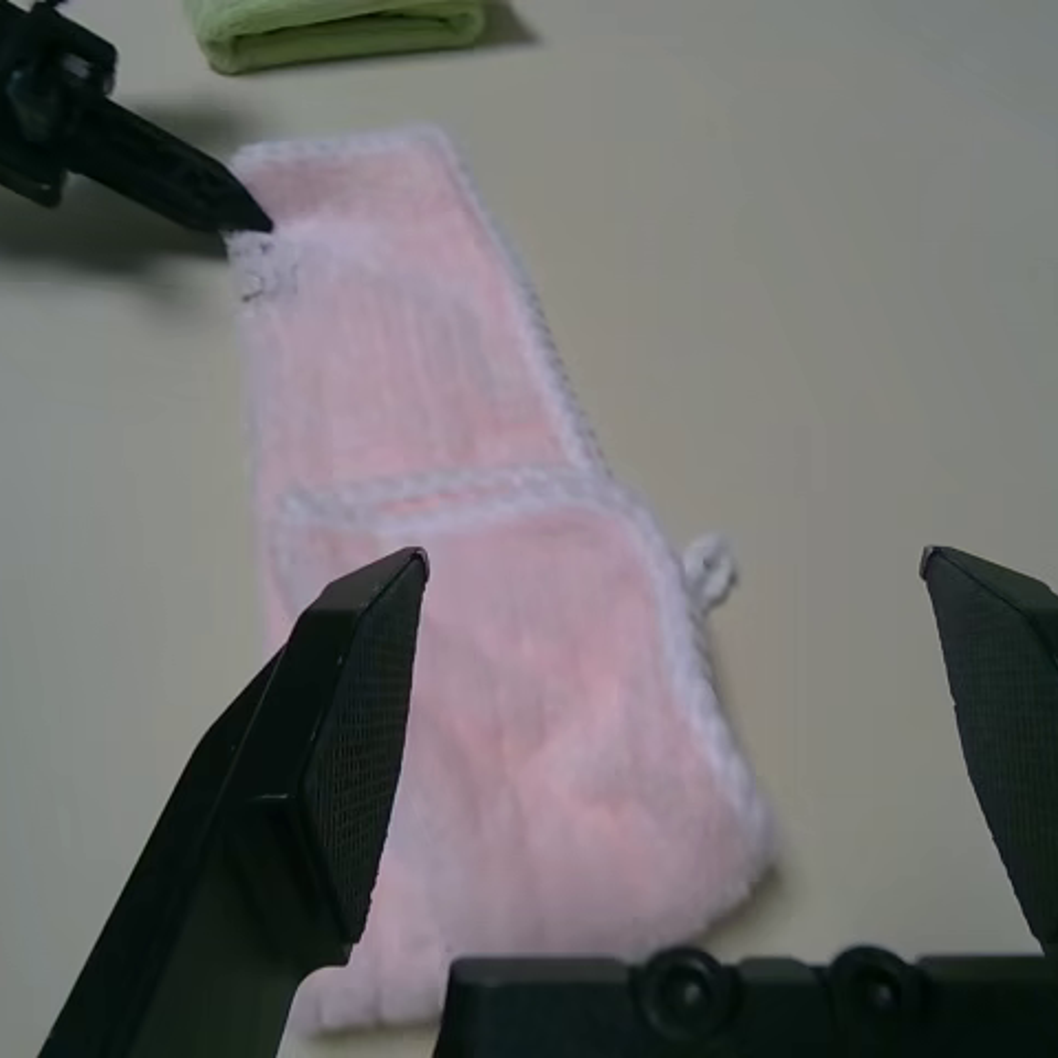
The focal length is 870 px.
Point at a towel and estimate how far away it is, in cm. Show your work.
Pixel: (353, 34)
Edges: (197, 37), (479, 37)
Span in pixels = 479 - 197 = 282 px
Physical span ≈ 13.3 cm
Distance = focal length · physical span / span in pixels = 870 · 13.3 / 282 = 41.0 cm
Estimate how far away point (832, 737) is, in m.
0.262
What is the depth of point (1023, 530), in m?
0.293
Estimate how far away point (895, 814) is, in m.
0.250
